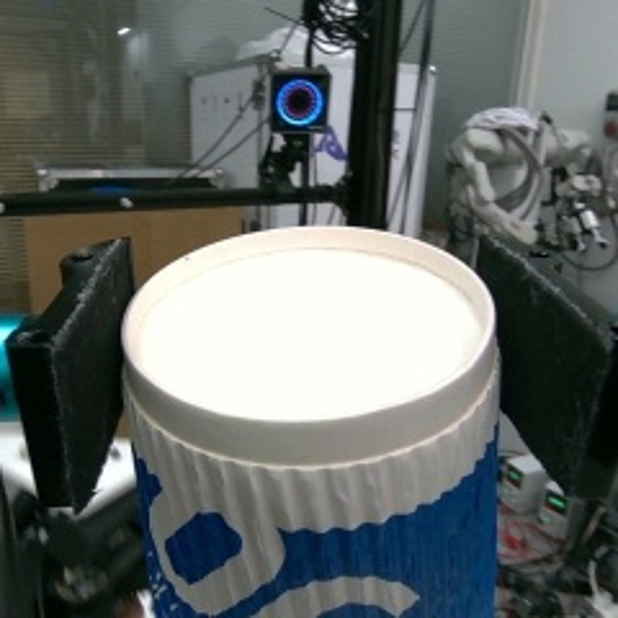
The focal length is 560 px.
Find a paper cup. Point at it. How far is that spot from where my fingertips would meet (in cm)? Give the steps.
Where the fingertips would meet: pixel (304, 341), depth ≈ 11.2 cm
Paper cup: pixel (310, 395), depth ≈ 7.6 cm
Forward = object depth - fingertip depth = 7.6 - 11.2 = -3.6 cm
Right of the fingertips ≈ -0.2 cm
Down from the fingertips ≈ 0.5 cm
Straight-line distance = √(forward² + right² + down²) = √((-3.6)² + (-0.2)² + 0.5²) = 3.6 cm
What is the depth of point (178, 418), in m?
0.078
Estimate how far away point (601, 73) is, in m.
3.094
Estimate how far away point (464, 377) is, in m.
0.077
